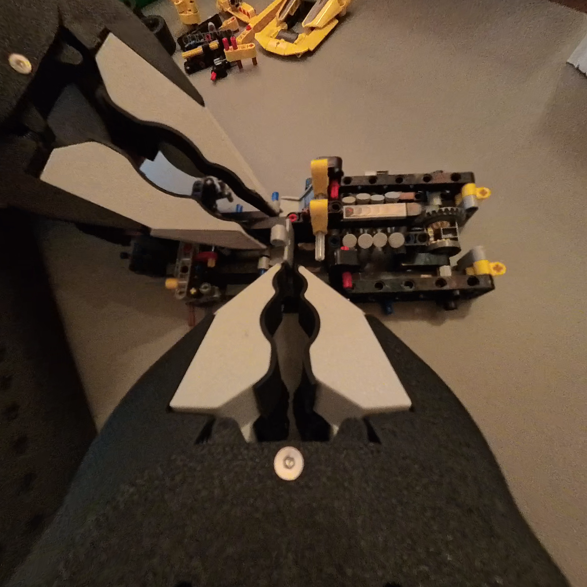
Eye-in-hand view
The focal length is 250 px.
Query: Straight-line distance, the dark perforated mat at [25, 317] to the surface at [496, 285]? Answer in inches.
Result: 12.5 in
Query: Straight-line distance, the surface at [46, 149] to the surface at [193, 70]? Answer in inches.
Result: 9.8 in
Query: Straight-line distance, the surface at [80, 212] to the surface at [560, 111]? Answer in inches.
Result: 12.5 in
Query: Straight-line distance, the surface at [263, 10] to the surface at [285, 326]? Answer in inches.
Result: 14.7 in
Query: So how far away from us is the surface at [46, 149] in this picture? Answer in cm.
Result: 9.9 cm
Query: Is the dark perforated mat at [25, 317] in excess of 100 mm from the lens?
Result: Yes
